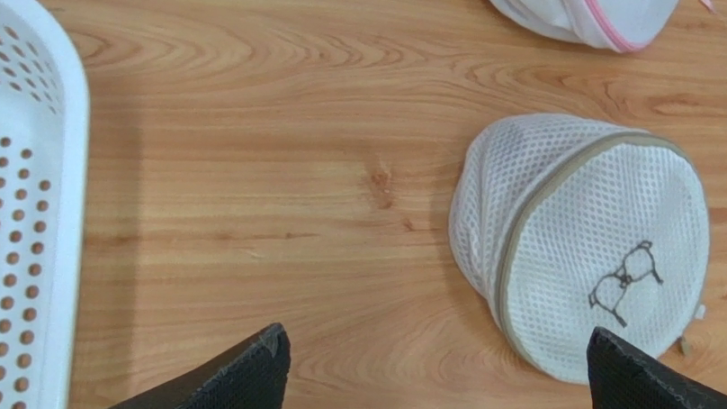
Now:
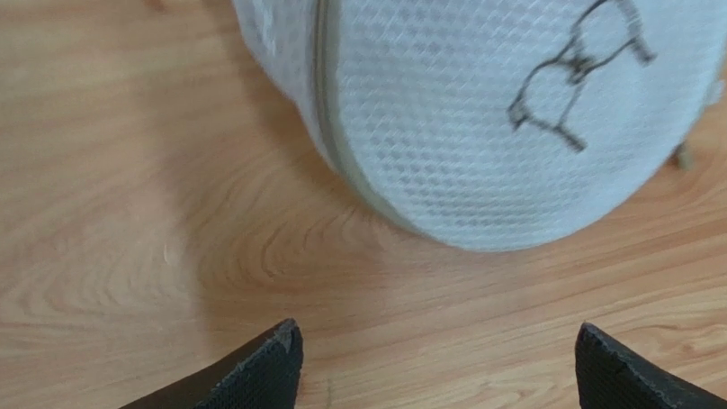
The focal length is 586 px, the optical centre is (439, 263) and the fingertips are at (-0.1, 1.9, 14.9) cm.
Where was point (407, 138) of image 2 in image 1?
[536, 303]
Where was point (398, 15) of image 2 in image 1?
[543, 242]
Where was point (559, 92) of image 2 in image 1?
[614, 291]
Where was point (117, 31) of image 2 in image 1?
[388, 237]
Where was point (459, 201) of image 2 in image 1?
[557, 343]
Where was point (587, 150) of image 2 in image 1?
[628, 327]
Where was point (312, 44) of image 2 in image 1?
[502, 251]
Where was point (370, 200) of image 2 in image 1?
[510, 336]
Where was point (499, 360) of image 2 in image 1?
out of view
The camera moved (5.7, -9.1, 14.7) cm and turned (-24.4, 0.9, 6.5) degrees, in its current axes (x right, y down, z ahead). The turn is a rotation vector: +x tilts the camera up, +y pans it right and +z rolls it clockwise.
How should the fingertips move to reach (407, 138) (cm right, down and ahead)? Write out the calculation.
Match in image 1: (536, 303)
Lens distortion: small
With the camera's turn undone = (536, 303) rotated by (24.4, -0.9, -6.5) degrees = (522, 33)
Parallax in x = 522 - 407 = 115 px
Pixels from centre = 522 - 439 = 83 px
Depth = (focal length * move right - pixels from centre * move ahead) / parallax = (586 * 5.7 - 83 * 14.7) / 115 = (3340.2 - 1220.1) / 115 = 2120.1 / 115 = 18.4 cm
Right of the camera = (x - centre x) * depth / focal length = (407 - 439) * 18.4 / 586 = -1.0 cm
Down from the camera = (y - centre y) * depth / focal length = (138 - 263) * 18.4 / 586 = -3.9 cm
Offset = (right, down, depth) - fingertips = (-1.0, -3.9, 18.4) - (-0.1, 1.9, 14.9) = (-0.9, -5.8, 3.5) cm
Between the fingers? no
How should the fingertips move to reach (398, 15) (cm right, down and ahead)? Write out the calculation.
Match in image 1: (543, 242)
Lens distortion: small
With the camera's turn undone = (543, 242) rotated by (24.4, -0.9, -6.5) degrees = (527, -41)
Parallax in x = 527 - 398 = 129 px
Pixels from centre = 527 - 439 = 88 px
Depth = (focal length * move right - pixels from centre * move ahead) / parallax = (586 * 5.7 - 88 * 14.7) / 129 = (3340.2 - 1293.6) / 129 = 2046.6 / 129 = 15.9 cm
Right of the camera = (x - centre x) * depth / focal length = (398 - 439) * 15.9 / 586 = -1.1 cm
Down from the camera = (y - centre y) * depth / focal length = (15 - 263) * 15.9 / 586 = -6.7 cm
Offset = (right, down, depth) - fingertips = (-1.1, -6.7, 15.9) - (-0.1, 1.9, 14.9) = (-1.0, -8.6, 1.0) cm
Between the fingers? no
